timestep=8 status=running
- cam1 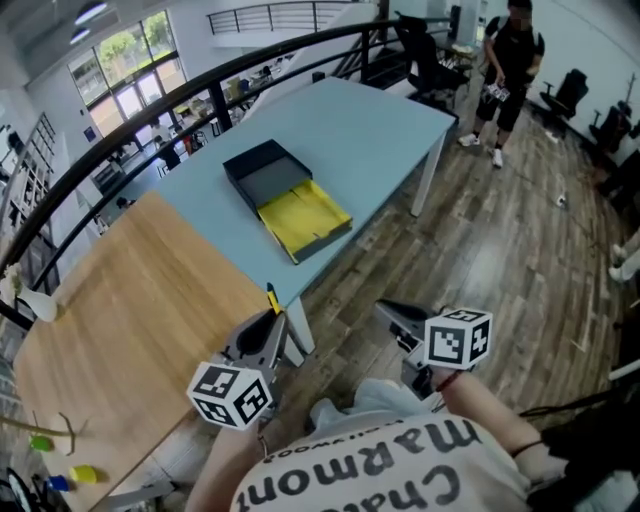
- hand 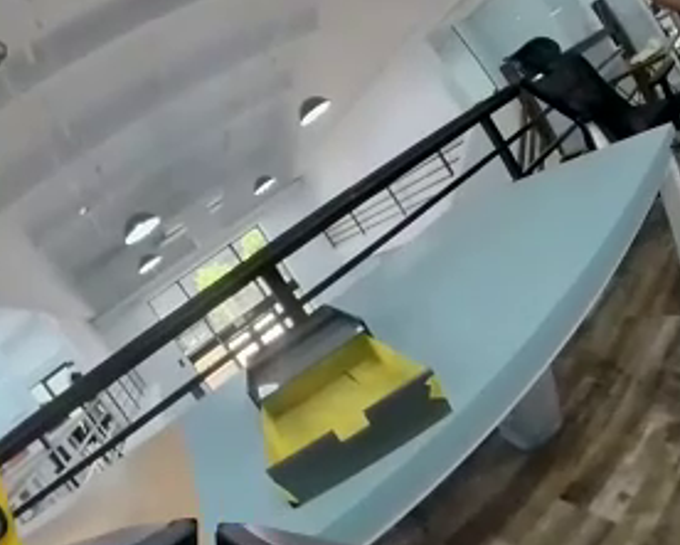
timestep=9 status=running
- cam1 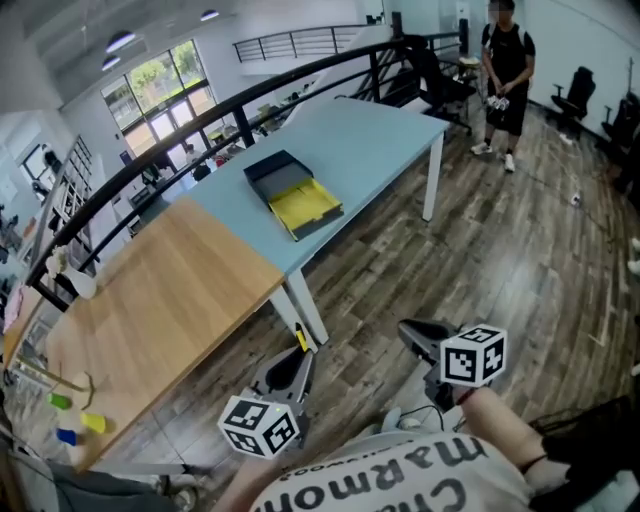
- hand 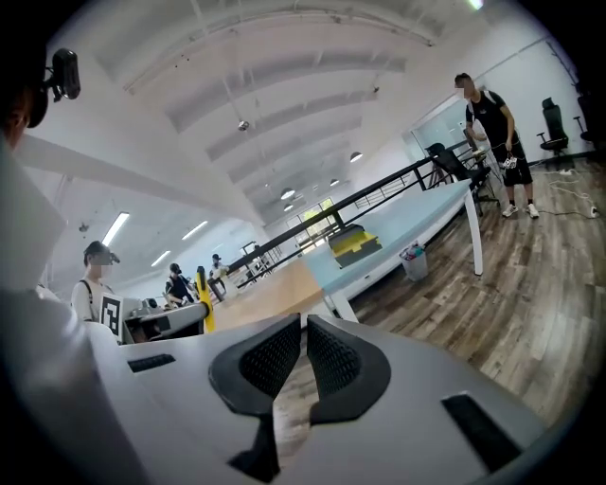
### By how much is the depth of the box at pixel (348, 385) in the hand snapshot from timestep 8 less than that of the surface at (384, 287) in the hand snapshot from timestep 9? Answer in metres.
0.83 meters

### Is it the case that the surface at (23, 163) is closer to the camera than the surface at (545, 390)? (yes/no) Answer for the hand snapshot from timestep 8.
No

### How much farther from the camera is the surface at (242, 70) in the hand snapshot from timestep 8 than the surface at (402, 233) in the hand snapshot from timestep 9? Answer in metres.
4.42 meters

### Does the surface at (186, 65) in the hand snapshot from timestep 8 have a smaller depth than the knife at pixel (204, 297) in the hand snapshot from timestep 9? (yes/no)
No

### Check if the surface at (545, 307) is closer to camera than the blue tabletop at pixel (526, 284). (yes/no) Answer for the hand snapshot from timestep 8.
Yes

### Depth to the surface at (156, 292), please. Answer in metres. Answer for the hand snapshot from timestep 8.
Approx. 6.00 meters

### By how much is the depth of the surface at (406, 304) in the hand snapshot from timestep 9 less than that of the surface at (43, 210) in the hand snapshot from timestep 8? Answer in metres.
2.76 meters

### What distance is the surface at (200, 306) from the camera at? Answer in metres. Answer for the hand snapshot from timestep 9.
Approx. 0.18 meters

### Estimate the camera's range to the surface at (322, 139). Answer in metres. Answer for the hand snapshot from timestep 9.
Approx. 4.42 meters

